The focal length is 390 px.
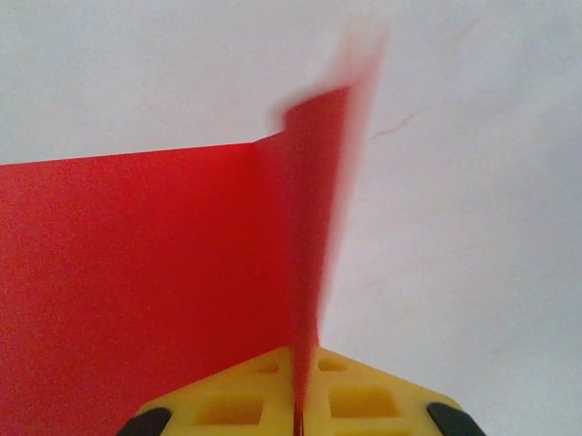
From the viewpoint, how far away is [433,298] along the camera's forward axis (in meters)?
0.317

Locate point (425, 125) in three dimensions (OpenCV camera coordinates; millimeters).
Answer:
(127, -88, 365)

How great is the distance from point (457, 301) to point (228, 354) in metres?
0.193

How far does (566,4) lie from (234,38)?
43.2 centimetres

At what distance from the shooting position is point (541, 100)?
0.419m

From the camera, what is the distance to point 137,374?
0.250 metres

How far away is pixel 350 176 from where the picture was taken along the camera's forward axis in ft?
1.067

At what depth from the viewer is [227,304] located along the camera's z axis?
0.900ft

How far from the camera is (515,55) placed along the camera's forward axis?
428 millimetres

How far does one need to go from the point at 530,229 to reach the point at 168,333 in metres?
0.335

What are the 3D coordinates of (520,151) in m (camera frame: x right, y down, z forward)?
(0.233, -0.067, 0.389)

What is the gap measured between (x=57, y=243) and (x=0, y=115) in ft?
0.329

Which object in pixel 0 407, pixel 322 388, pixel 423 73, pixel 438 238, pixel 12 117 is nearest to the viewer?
pixel 322 388

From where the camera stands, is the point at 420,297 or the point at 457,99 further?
the point at 457,99

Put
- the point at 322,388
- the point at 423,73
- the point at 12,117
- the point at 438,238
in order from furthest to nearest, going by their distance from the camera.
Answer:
1. the point at 423,73
2. the point at 438,238
3. the point at 12,117
4. the point at 322,388

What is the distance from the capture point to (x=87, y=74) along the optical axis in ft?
0.961

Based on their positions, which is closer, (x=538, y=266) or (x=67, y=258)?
(x=67, y=258)

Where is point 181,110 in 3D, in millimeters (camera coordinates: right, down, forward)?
(-86, -85, 305)

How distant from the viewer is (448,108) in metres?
0.379

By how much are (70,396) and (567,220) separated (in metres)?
0.451

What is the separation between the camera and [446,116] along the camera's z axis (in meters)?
0.375

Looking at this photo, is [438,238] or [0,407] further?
[438,238]

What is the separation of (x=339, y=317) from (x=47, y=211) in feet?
0.722
